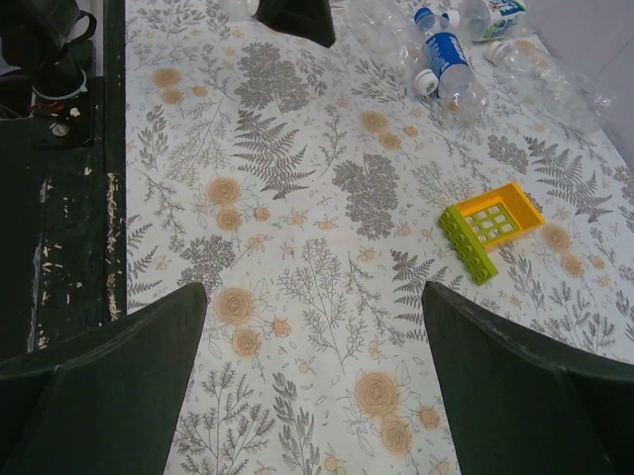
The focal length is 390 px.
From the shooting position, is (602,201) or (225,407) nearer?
(225,407)

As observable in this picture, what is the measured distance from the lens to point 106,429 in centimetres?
8.0

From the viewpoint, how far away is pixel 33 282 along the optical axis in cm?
40.1

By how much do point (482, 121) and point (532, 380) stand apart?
0.589 m

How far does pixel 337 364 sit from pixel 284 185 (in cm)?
22.6

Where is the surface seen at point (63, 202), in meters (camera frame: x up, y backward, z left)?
(0.046, -0.450, 0.296)

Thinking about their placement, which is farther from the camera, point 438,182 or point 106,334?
point 438,182

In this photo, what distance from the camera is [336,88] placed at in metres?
0.579

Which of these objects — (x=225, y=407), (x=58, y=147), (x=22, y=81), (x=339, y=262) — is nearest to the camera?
(x=225, y=407)

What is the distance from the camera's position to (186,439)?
0.352 meters

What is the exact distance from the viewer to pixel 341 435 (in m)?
0.367

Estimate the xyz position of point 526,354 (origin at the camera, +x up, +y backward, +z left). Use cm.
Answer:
(-2.3, -8.0, -4.3)

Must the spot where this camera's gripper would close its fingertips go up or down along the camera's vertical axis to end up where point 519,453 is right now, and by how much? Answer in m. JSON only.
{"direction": "down", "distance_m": 0.024}

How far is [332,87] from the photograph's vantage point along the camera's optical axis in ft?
1.901

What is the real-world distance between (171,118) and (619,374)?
55.1 cm

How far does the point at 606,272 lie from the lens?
1.585ft

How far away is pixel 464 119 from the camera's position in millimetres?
578

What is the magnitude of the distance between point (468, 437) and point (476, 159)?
50.6cm

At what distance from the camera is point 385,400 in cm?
38.6

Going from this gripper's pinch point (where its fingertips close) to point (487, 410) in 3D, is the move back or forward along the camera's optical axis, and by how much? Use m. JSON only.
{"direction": "back", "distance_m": 0.057}

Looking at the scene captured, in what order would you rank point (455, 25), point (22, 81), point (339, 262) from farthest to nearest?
point (455, 25) > point (22, 81) > point (339, 262)

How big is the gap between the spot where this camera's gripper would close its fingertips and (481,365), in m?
0.069

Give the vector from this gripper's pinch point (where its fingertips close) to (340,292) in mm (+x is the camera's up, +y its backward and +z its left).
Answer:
(-37, -283, -27)

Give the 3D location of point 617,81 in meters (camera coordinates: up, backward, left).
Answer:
(0.244, -0.587, -0.458)

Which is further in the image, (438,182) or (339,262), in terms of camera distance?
(438,182)

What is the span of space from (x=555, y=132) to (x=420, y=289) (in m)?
0.361

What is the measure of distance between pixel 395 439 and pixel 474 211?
0.282 m
